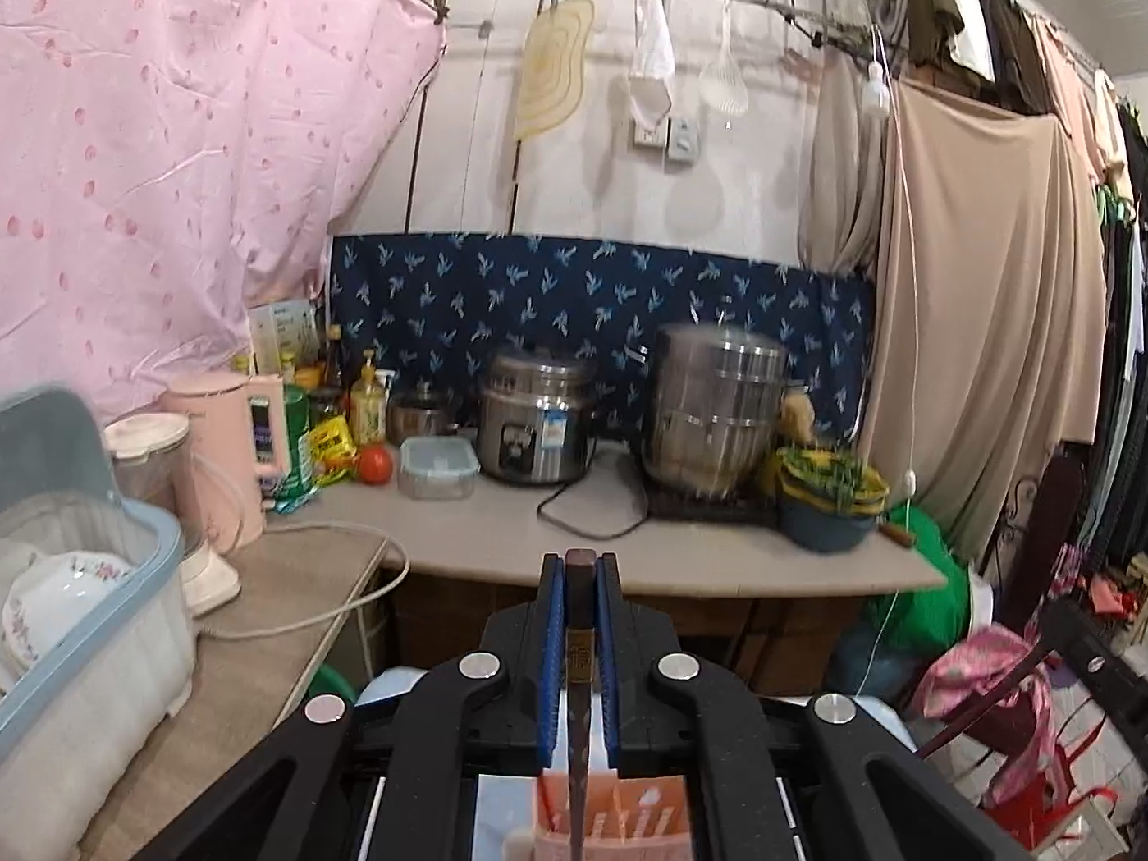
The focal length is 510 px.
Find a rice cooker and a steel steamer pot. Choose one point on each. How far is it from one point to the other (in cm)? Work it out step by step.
Rice cooker: at (533, 429), depth ≈ 99.4 cm
Steel steamer pot: at (714, 413), depth ≈ 91.2 cm
Gap across the image ≈ 34.0 cm
Depth gap = 99.4 - 91.2 = 8.2 cm
Total distance = √(gap across the image² + depth gap²) = √(34.0² + 8.2²) = 35.0 cm
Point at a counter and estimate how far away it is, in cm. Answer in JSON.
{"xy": [660, 544], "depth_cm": 88.6}
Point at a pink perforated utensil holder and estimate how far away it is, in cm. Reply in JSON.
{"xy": [628, 848], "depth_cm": 24.9}
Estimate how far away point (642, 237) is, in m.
1.270
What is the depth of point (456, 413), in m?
1.220
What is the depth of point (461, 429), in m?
1.226
